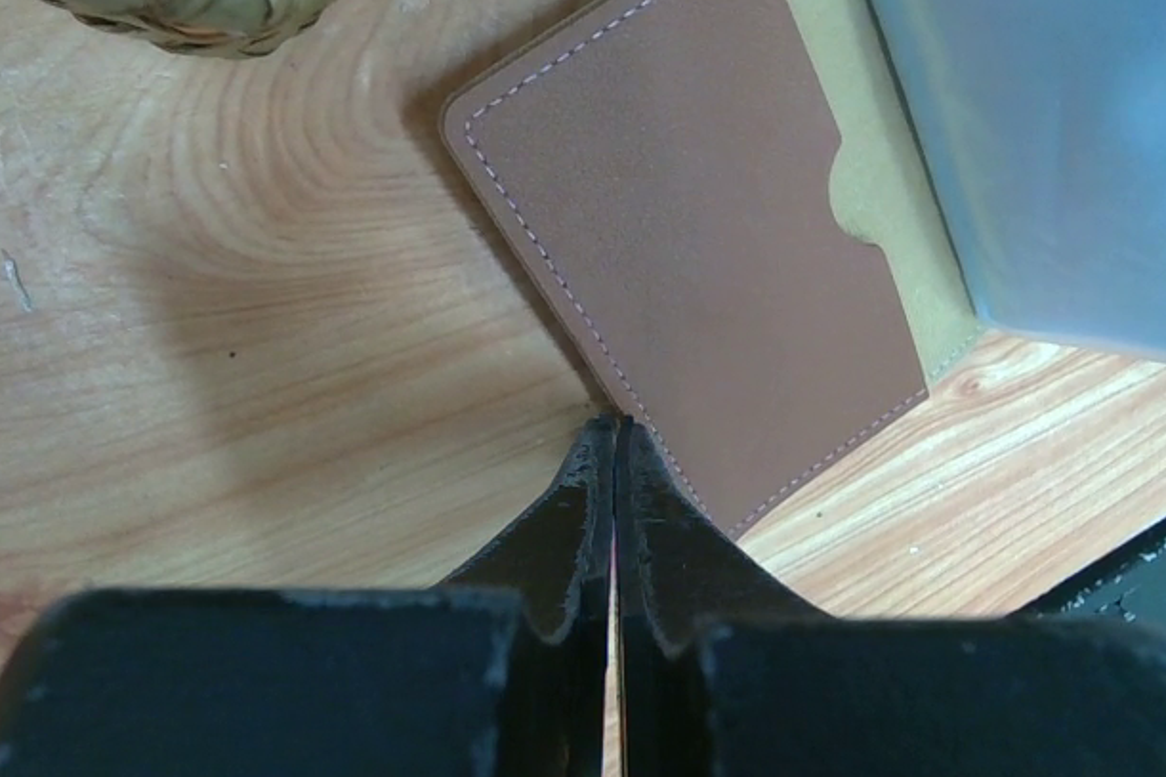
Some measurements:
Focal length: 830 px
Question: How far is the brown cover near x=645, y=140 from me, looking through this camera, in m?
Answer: 0.136m

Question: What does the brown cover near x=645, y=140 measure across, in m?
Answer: 0.058m

